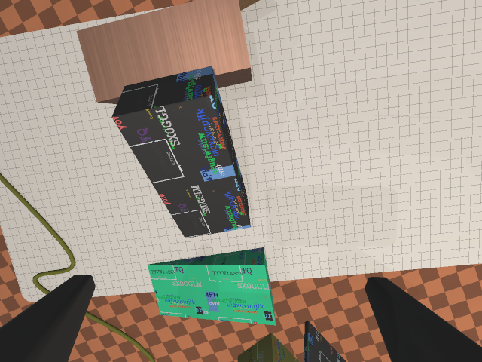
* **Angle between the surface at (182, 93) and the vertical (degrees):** 35
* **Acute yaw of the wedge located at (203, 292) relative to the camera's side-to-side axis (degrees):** 11
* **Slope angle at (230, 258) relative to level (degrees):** 90
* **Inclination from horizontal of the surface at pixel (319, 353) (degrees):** 76
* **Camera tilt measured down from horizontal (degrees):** 78
